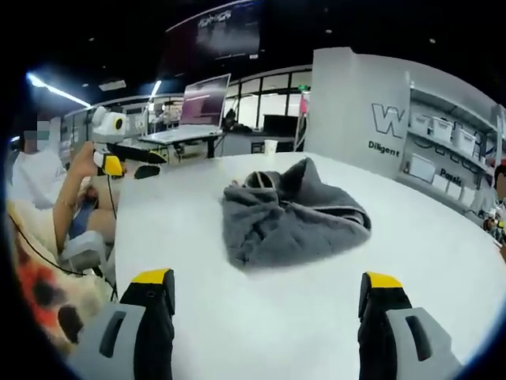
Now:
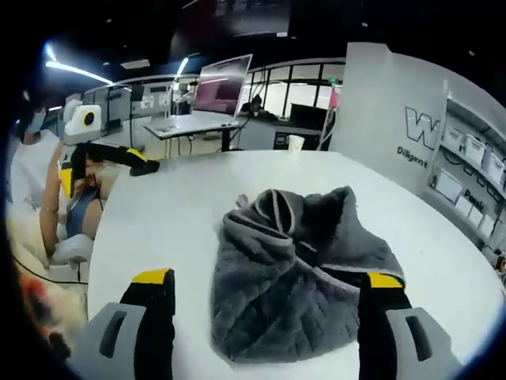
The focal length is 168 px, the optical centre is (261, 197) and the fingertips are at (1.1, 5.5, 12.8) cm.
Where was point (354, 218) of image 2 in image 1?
[316, 176]
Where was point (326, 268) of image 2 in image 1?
[300, 204]
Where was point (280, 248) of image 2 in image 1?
[267, 193]
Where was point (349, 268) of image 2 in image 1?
[317, 207]
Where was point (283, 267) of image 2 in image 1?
[271, 204]
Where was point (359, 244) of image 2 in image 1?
[322, 191]
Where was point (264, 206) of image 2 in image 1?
[251, 183]
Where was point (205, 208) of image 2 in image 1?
[205, 191]
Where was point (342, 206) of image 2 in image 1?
[305, 167]
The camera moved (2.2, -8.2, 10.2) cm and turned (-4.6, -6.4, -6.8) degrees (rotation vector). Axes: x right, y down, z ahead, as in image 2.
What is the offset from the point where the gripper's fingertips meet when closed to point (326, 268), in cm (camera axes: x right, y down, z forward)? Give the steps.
In image 1: (300, 204)
Lens distortion: too large to triangulate
Depth by eye ≈ 18.7 cm
Right of the camera ≈ 8.2 cm
Down from the camera ≈ 9.0 cm
Offset = (right, down, depth) − fingertips = (8.2, 9.0, 18.7) − (1.1, 5.5, 12.8) = (7.1, 3.5, 5.9) cm
Between the fingers? no
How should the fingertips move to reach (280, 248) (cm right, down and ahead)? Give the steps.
In image 1: (267, 193)
Lens distortion: small
With the camera's turn undone = (267, 193) rotated by (4.6, 6.4, 6.8) degrees = (287, 181)
Disparity in y = 181 − 248 = -67 px
Pixels from centre = 181 − 197 = -16 px
Depth = (focal length × move down − pixels from centre × move ahead) / disparity = (168 × (-8.2) − (-16) × 10.2) / (-67) = (-1377.6 − (-163.2)) / (-67) = -1214.4 / (-67) = 18.1 cm
Right of the camera ≈ 2.2 cm
Down from the camera ≈ 5.8 cm
Offset = (right, down, depth) − fingertips = (2.2, 5.8, 18.1) − (1.1, 5.5, 12.8) = (1.1, 0.3, 5.3) cm
Between the fingers? no
